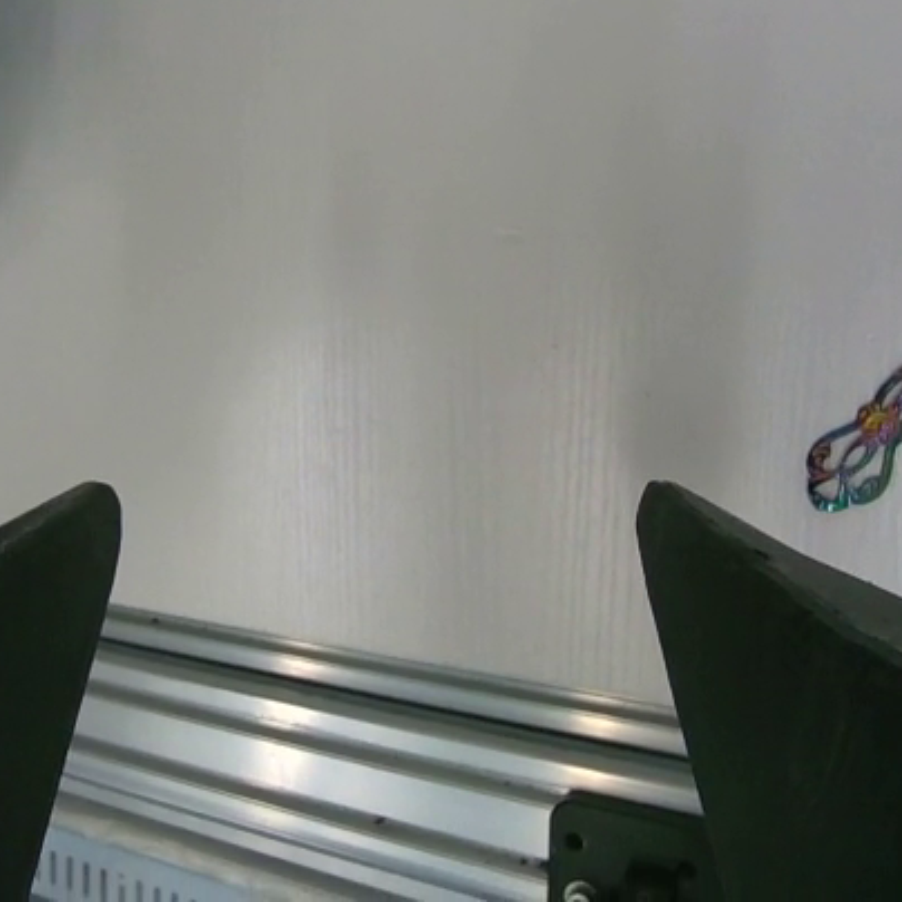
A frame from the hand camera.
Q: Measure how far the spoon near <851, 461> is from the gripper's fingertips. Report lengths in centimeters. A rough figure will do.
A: ~21 cm
